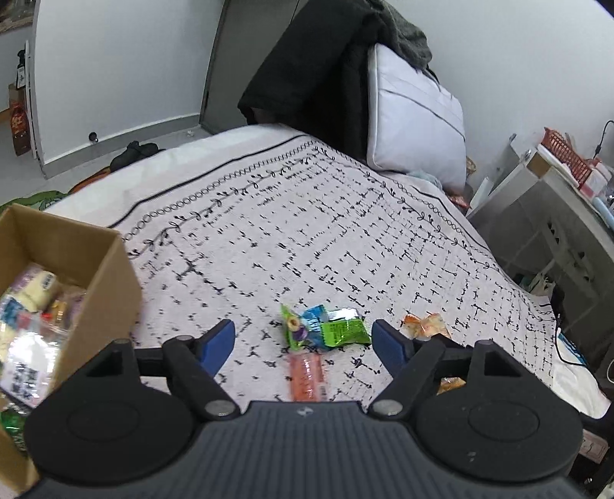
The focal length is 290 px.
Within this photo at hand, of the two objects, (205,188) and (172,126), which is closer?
(205,188)

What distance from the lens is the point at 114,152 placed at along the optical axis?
1.05 metres

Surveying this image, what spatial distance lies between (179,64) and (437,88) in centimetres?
117.0

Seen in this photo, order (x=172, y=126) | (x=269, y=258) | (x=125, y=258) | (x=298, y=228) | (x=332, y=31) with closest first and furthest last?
(x=125, y=258)
(x=269, y=258)
(x=298, y=228)
(x=332, y=31)
(x=172, y=126)

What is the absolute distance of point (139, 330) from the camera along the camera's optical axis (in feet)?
0.72

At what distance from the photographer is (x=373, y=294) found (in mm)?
325

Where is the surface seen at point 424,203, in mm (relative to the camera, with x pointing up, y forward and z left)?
(93, 464, -210)

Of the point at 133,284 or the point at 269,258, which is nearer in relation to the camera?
the point at 133,284

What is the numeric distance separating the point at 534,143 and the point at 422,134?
17.58 inches

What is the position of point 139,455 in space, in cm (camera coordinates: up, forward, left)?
(-3.9, 3.9, 3.3)

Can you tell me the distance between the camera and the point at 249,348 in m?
0.24

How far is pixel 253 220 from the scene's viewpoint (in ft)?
1.14

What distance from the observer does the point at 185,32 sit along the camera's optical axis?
3.053 ft

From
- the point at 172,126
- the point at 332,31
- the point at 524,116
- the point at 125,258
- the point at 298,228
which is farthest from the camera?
the point at 172,126

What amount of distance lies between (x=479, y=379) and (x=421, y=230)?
16.24 inches

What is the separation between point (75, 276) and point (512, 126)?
1021mm

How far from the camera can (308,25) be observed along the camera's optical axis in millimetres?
430

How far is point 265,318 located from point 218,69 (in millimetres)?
1429

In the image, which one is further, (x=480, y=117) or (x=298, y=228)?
(x=480, y=117)

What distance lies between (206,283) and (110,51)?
119.2 centimetres

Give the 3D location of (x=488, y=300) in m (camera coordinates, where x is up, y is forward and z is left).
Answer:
(-0.067, 0.368, -0.281)

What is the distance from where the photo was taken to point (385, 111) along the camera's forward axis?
0.48 metres

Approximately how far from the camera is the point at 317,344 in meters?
0.25
